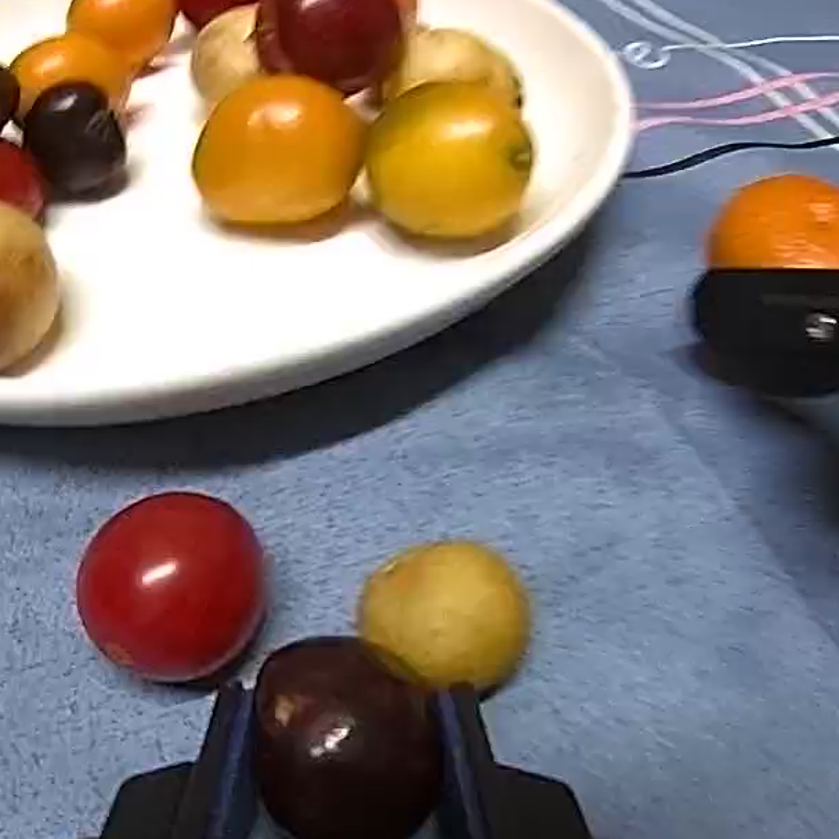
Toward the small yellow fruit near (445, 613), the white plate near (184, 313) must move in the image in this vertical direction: down.
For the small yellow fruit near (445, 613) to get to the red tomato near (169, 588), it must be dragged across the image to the left.
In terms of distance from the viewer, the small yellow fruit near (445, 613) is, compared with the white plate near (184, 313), closer.
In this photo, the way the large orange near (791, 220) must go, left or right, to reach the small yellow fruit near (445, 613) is left.
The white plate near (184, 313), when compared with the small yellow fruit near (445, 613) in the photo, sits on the left.
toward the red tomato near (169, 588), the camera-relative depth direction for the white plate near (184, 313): closer
